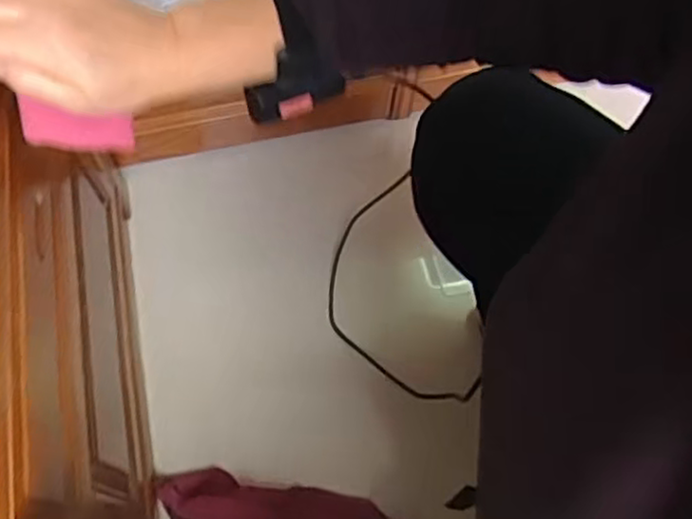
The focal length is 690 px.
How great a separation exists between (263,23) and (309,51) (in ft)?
0.111

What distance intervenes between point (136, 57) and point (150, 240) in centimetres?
56.6

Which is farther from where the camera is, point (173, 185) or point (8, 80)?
point (173, 185)

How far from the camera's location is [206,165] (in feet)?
3.078

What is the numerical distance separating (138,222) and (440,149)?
51.1 cm

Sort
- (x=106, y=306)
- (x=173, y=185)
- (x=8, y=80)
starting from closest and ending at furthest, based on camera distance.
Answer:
(x=8, y=80) → (x=106, y=306) → (x=173, y=185)

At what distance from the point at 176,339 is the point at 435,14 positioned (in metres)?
0.724

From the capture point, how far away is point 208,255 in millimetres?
981

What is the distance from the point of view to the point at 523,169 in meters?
0.552

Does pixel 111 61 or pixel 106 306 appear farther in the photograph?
pixel 106 306

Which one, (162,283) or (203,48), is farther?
(162,283)

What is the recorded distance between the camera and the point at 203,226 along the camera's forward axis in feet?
3.151

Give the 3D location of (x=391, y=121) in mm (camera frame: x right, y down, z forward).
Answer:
(61, -199, 974)

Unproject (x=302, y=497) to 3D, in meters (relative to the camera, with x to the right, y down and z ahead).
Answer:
(-0.051, 0.245, 0.773)

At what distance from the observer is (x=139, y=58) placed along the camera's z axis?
402 millimetres

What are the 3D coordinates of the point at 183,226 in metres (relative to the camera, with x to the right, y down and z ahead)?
(-0.229, -0.049, 0.949)

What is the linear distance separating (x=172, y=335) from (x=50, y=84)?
2.135 ft

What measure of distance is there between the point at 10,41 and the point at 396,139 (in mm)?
675

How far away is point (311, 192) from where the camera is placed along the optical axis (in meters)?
0.987

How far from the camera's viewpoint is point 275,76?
1.433 feet

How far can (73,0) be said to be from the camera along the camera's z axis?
0.384 meters

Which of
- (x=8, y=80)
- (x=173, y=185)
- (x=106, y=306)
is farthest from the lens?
(x=173, y=185)

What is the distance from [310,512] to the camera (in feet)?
2.503
